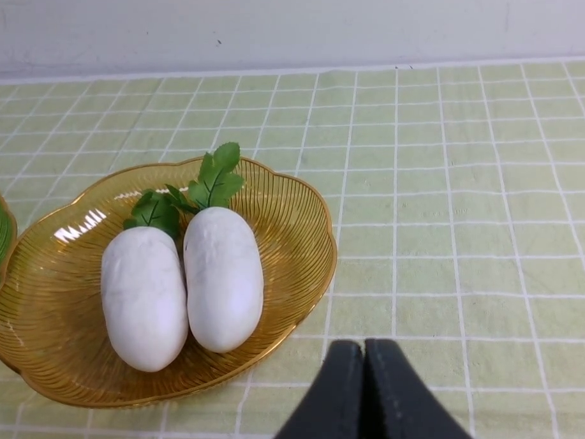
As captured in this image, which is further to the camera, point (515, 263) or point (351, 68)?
point (351, 68)

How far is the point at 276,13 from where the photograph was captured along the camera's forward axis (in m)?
0.693

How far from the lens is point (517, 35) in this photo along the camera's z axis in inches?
26.02

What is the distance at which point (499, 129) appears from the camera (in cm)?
57.0

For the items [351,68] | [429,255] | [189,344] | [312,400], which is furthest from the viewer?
[351,68]

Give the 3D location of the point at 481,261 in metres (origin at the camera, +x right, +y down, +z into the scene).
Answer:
(0.147, 0.033, 0.439)

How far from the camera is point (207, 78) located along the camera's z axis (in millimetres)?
735

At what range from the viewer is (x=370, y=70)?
696 mm

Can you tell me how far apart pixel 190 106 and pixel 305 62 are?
0.152m

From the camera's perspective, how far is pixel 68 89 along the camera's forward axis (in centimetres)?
75.8

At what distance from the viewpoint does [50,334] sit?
0.432 metres

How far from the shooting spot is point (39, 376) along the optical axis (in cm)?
38.3

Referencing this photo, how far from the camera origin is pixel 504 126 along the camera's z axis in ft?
1.878

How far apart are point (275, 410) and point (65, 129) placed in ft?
1.492

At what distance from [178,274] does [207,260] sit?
2.9cm

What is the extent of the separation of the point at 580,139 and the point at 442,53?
0.718 feet

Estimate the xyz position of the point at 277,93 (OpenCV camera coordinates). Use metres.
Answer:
(-0.017, -0.147, 0.684)

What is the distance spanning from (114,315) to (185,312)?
0.146 feet

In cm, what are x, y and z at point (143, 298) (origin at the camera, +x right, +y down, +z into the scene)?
(-9.8, 5.2, 39.1)

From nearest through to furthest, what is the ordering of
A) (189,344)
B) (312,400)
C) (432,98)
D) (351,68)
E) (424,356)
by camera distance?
(312,400) < (424,356) < (189,344) < (432,98) < (351,68)

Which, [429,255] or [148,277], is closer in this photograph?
[148,277]

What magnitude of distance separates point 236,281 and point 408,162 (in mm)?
237

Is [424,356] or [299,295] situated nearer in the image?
[424,356]
